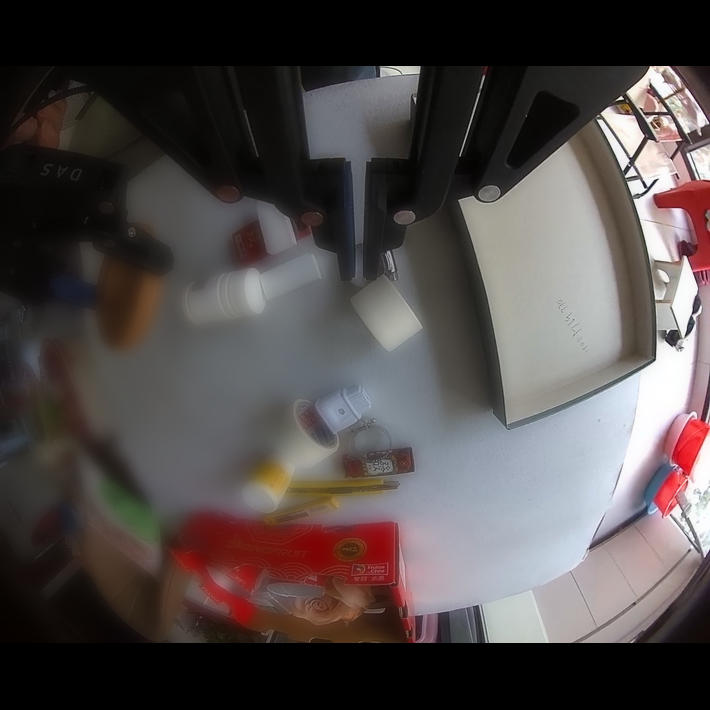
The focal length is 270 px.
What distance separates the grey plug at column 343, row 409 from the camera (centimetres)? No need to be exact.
roughly 21 cm
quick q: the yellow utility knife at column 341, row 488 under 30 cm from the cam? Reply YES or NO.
YES
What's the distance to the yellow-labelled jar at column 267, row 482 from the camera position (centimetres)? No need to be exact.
roughly 19 cm
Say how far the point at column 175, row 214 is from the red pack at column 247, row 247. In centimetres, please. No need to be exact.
roughly 12 cm
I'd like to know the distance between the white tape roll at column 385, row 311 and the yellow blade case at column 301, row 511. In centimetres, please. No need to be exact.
roughly 23 cm
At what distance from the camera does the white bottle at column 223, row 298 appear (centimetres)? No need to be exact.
roughly 19 cm
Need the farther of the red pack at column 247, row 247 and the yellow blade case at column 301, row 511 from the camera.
the yellow blade case
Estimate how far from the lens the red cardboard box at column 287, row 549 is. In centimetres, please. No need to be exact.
roughly 22 cm
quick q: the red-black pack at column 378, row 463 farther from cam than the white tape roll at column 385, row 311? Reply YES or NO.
YES
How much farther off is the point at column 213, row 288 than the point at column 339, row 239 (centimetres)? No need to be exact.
roughly 10 cm
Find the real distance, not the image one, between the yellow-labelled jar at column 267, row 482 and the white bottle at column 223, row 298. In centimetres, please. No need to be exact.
roughly 15 cm
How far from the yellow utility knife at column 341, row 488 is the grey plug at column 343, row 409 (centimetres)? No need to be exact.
roughly 9 cm
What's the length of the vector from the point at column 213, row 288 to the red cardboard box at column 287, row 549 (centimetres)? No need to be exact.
roughly 26 cm
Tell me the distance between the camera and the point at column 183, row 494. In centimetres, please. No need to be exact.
roughly 28 cm
